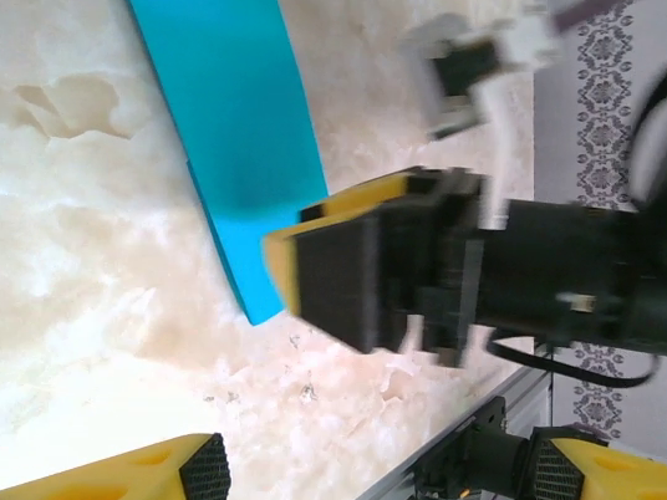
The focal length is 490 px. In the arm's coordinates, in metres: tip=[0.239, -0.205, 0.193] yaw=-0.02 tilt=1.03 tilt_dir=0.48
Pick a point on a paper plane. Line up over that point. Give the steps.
Paper plane: at (225, 128)
Going straight down, the gripper lands at: (14, 355)
Error right in the image ≈ 0.096 m
Error up in the image ≈ 0.111 m
Image right, in the arm's axes = (cos(yaw), sin(yaw)) = (cos(-0.02), sin(-0.02)) = (1.000, -0.020)
Image up, in the arm's axes = (-sin(yaw), cos(yaw)) = (0.020, 1.000)
Move = error right * image right + error up * image up = 0.096 * (1.000, -0.020) + 0.111 * (0.020, 1.000) = (0.098, 0.109) m
New position = tip + move = (0.239, -0.205) + (0.098, 0.109) = (0.337, -0.096) m
Length of the move = sqrt(0.098^2 + 0.109^2) = 0.147 m
Lined up to begin with (within 0.02 m)? 0.147 >= 0.02, so no
